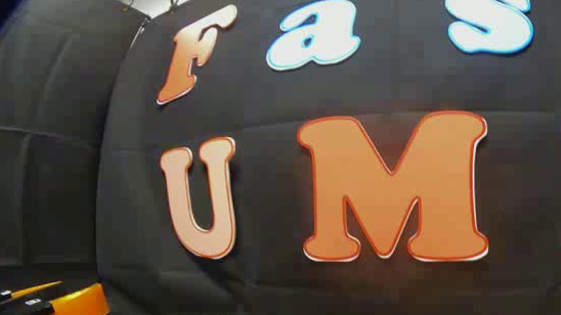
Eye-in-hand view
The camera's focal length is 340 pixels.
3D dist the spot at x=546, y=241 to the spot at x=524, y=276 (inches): 3.5
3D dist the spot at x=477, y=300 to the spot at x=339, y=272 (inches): 11.0
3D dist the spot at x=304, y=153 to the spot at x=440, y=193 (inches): 11.2
